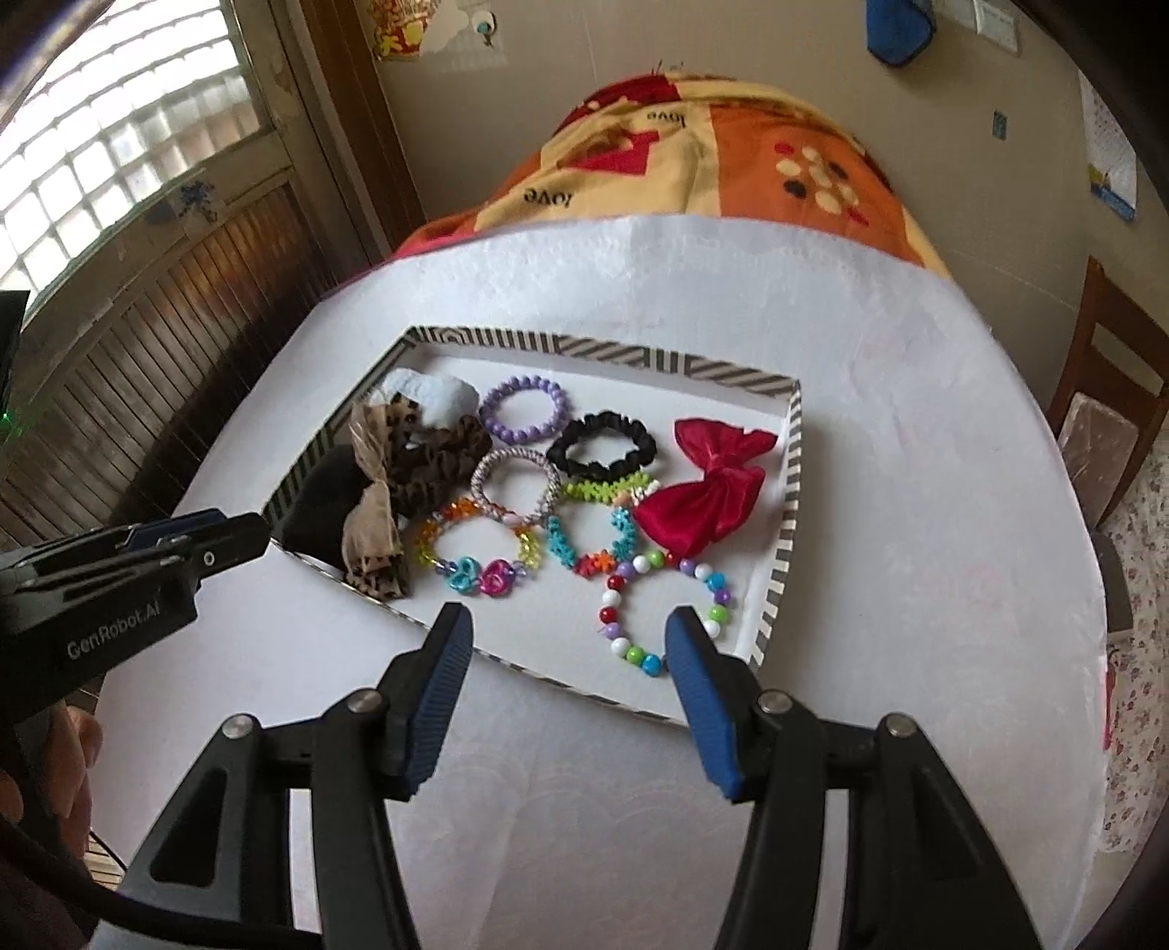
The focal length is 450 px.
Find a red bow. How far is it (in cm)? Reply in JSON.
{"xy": [687, 516], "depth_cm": 23.4}
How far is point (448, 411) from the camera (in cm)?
29.8
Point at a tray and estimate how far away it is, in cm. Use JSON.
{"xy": [541, 631], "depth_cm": 23.3}
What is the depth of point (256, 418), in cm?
40.2
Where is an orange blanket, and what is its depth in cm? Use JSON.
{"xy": [655, 143], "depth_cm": 39.2}
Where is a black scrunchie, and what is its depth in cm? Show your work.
Location: (594, 424)
Opposite edges: (555, 466), (646, 429)
Span in the image = sqrt((646 - 555)**2 + (466 - 429)**2) = 98 px
True span ~ 6.5 cm
Distance from the camera = focal length * true span / span in the image = 450 * 6.5 / 98 = 29.8 cm
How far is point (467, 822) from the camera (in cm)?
17.8
